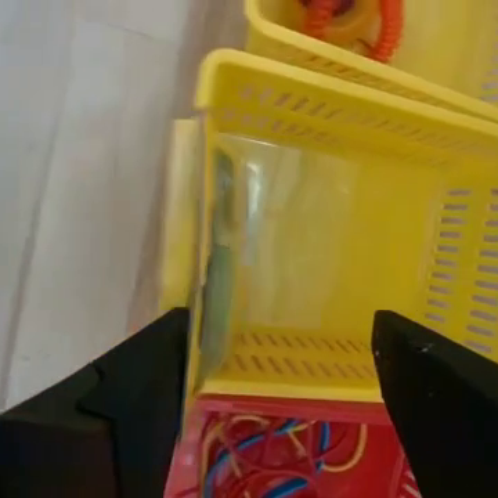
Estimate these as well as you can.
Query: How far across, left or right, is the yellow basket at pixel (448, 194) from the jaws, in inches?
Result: right 3.7
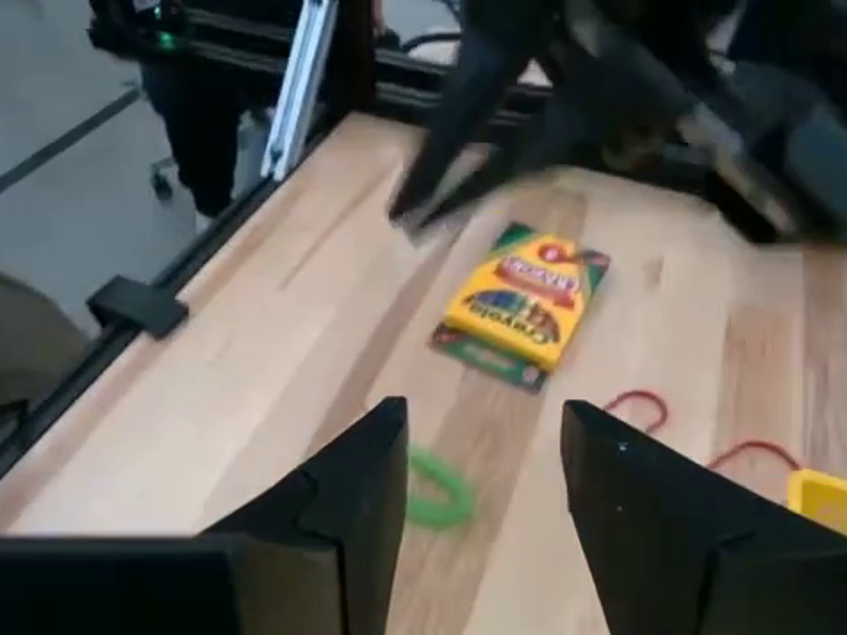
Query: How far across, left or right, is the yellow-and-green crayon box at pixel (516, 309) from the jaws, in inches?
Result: right 1.5
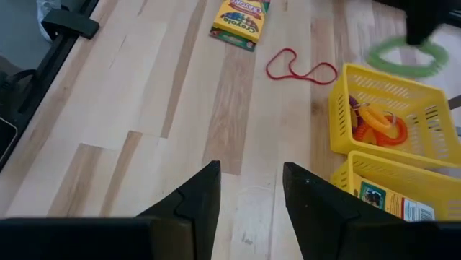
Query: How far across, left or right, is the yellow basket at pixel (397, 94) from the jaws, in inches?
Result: right 8.8
